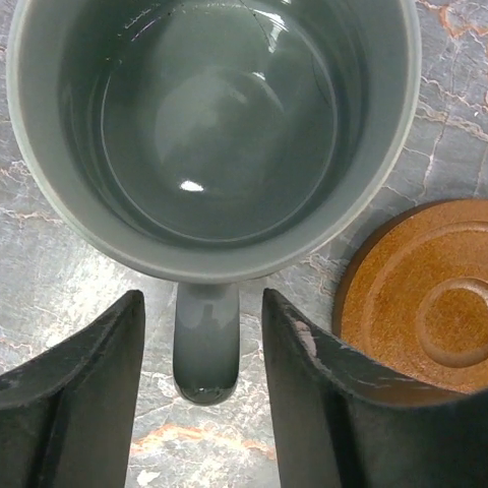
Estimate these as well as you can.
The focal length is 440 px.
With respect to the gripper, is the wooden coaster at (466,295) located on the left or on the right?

That's right.

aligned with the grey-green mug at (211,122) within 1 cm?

no

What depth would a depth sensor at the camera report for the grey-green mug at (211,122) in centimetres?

16.5 cm, roughly.

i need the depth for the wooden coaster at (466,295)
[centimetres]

It's roughly 19.1 cm from the lens.

